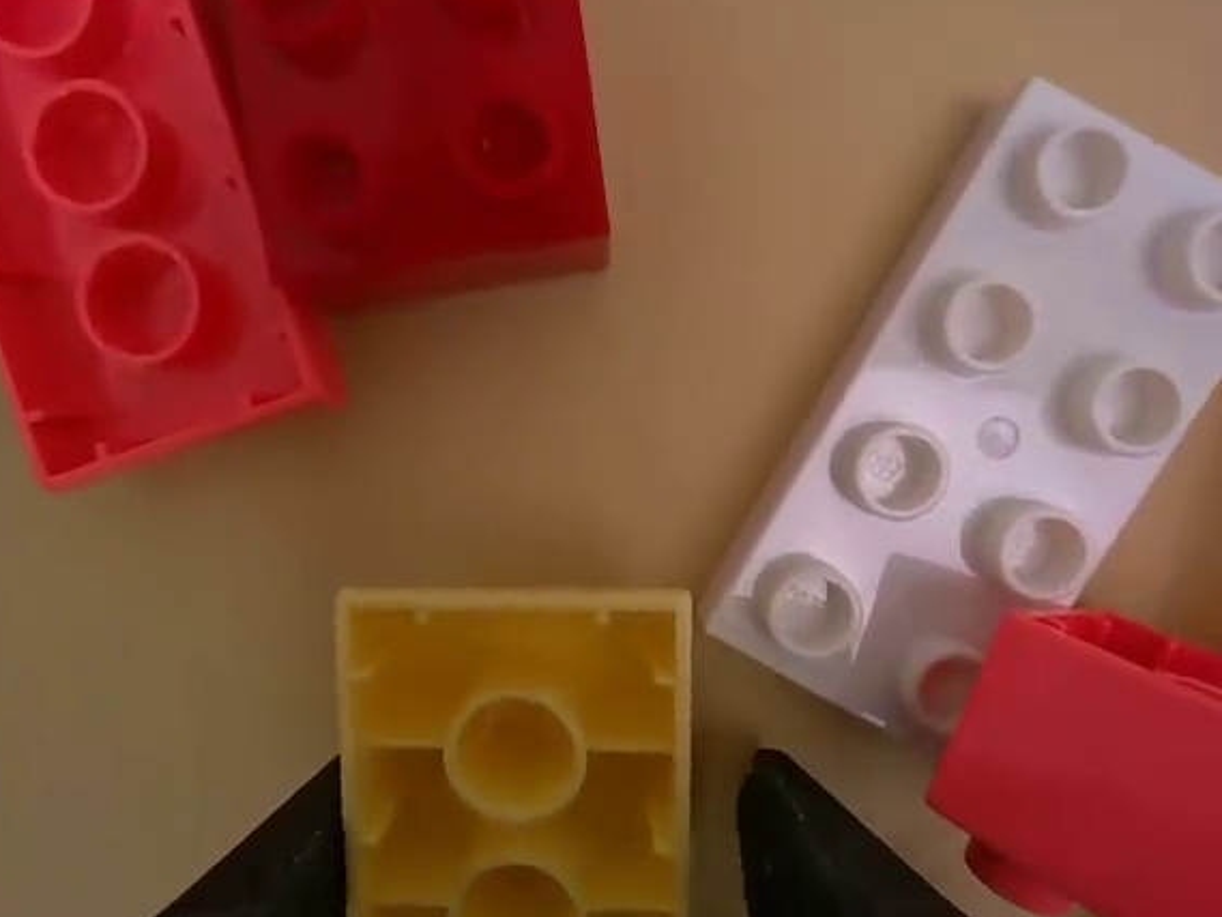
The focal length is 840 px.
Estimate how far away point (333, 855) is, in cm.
7.6
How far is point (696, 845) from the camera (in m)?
0.101
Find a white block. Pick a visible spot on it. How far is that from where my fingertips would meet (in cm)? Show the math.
Where the fingertips would meet: pixel (557, 800), depth: about 9.5 cm
White block: pixel (1008, 402), depth: about 8.6 cm
Forward = object depth - fingertip depth = 8.6 - 9.5 = -0.9 cm
Right of the fingertips: about 4.6 cm
Down from the fingertips: about -4.4 cm
Distance = sqrt(forward^2 + right^2 + down^2) = sqrt((-0.9)^2 + 4.6^2 + (-4.4)^2) = 6.4 cm
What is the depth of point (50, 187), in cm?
8.6
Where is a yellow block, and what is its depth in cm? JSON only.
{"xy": [516, 802], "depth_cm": 7.4}
